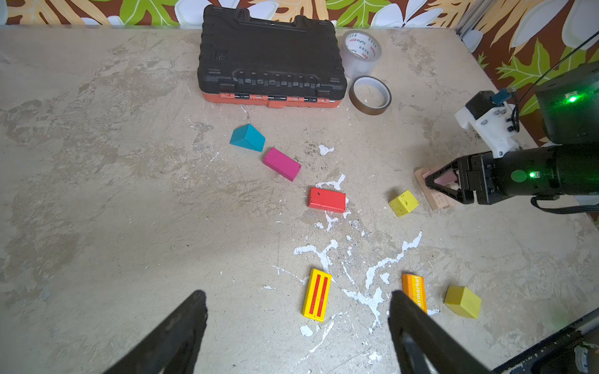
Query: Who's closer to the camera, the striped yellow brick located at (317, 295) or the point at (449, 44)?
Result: the striped yellow brick located at (317, 295)
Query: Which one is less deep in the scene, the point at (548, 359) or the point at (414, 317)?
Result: the point at (414, 317)
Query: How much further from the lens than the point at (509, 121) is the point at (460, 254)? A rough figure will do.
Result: 3 inches
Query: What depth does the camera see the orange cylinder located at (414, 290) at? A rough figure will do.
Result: 12 inches
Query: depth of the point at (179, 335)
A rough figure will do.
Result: 3 inches
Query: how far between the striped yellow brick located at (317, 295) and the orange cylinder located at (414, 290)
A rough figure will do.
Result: 6 inches
